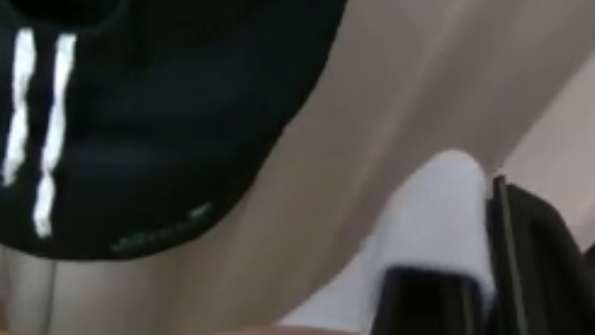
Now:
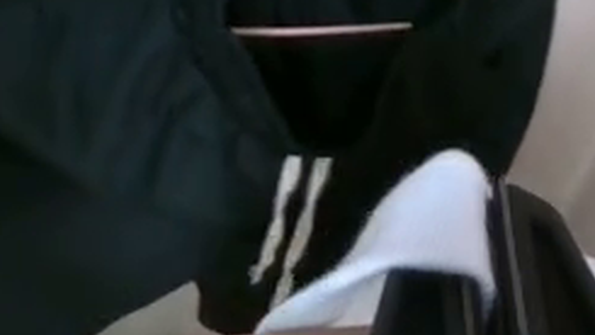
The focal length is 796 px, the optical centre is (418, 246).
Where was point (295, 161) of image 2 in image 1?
[27, 38]
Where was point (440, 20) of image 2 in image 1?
out of view
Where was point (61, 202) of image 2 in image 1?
out of view
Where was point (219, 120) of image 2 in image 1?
out of view
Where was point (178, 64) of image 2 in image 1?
out of view
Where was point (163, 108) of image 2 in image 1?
out of view
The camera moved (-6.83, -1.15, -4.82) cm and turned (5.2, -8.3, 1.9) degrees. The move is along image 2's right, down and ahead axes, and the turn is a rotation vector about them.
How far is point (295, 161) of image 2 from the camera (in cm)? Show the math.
Match in image 1: (27, 38)
Lens distortion: small
Corrected for the turn = (27, 38) rotated by (-5.2, 8.3, -1.9) degrees = (162, 133)
Shift in x = 162 - 295 = -133 px
Pixels from centre = 162 - 418 = -256 px
Depth = (focal length · move right - pixels from centre · move ahead) / shift = (796 · (-6.83) - (-256) · (-4.82)) / (-133) = (-5436.68 - 1233.92) / (-133) = -6670.6 / (-133) = 50.2 cm
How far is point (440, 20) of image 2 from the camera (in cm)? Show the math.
Match in image 1: out of view, so can't triangulate
Depth ≈ 51.4 cm
